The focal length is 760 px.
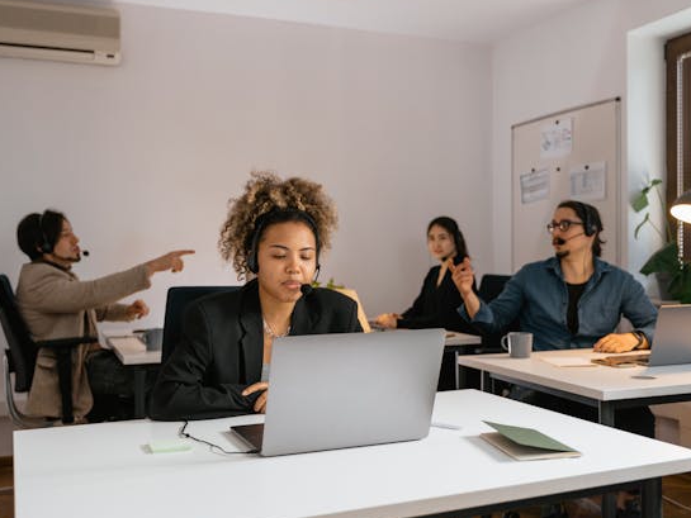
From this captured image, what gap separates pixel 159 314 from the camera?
14.5ft

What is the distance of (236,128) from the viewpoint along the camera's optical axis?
4.61 metres

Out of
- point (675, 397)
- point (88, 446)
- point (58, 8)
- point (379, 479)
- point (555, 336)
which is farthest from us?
point (58, 8)

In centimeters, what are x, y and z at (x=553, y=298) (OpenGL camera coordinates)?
(89, -17, -325)

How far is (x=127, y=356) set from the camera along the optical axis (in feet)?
9.83

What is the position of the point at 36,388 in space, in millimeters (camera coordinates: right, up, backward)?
(-1334, -558, -3267)

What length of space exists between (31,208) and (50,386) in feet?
4.25

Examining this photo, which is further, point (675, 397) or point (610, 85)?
point (610, 85)

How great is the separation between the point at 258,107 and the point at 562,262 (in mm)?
2213

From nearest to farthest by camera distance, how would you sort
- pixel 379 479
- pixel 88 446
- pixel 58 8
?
pixel 379 479 → pixel 88 446 → pixel 58 8

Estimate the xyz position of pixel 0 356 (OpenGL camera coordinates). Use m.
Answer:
(-1.88, -0.53, -4.13)

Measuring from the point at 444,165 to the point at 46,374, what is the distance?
9.73 feet

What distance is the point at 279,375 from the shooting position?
132cm

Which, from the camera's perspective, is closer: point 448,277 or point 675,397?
point 675,397

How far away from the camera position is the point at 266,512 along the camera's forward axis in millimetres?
1125

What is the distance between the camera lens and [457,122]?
5.22 meters

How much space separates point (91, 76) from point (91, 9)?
0.37 m

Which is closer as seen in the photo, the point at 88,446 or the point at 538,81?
the point at 88,446

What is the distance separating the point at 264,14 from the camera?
4.60m

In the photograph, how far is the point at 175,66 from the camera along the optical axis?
446cm

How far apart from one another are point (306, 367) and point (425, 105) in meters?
4.03

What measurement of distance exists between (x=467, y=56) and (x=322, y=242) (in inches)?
137

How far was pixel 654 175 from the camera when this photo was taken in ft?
13.6
